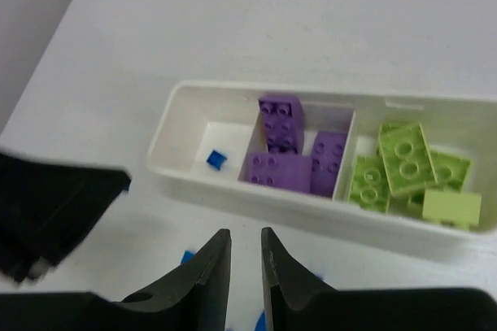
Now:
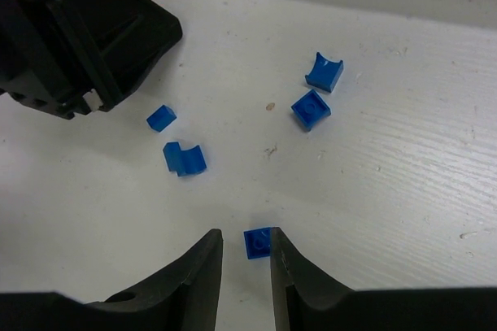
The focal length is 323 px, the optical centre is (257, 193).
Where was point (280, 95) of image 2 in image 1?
hidden
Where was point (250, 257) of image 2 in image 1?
out of view
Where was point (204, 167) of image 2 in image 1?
out of view
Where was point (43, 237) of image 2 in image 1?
out of view
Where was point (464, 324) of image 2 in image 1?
on the gripper
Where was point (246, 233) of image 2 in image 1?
out of view
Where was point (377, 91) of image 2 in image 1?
hidden
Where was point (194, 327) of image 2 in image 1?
on the gripper
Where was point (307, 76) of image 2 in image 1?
hidden
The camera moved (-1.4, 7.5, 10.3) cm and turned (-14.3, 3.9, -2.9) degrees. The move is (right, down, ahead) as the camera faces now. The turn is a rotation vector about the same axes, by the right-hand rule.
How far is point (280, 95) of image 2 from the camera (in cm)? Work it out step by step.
Same point in image 1: hidden, so can't triangulate
Depth by eye ≈ 19.1 cm
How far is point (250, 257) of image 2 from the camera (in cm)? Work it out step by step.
Same point in image 1: out of view, so can't triangulate
Depth by eye ≈ 17.9 cm
